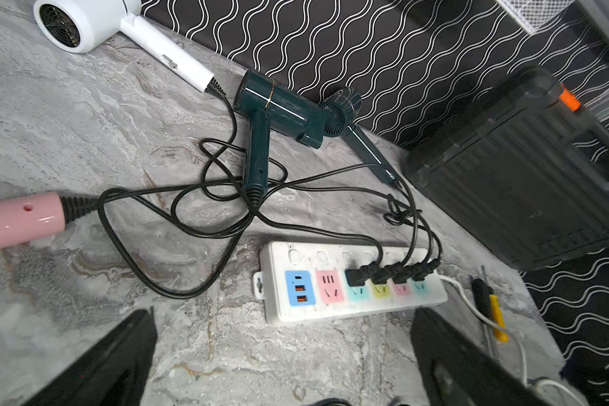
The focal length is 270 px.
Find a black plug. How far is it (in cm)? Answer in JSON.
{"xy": [357, 276], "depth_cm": 32.6}
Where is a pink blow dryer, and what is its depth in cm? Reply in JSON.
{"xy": [2, 229], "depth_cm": 19.4}
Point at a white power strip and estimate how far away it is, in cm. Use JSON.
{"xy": [300, 284], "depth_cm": 29.7}
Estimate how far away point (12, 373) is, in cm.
18.2
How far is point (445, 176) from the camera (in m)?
0.558
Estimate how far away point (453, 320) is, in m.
0.438
